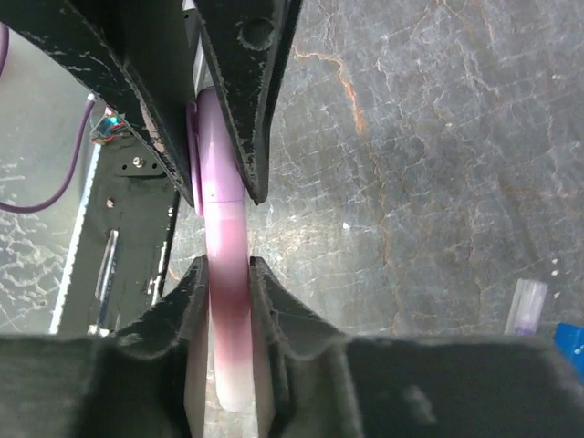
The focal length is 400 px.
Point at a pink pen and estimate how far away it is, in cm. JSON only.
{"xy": [216, 182], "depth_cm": 13.5}
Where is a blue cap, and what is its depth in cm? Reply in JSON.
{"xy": [574, 338], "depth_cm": 21.4}
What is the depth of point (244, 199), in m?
0.140
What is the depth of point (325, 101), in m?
0.345
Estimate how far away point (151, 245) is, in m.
0.385
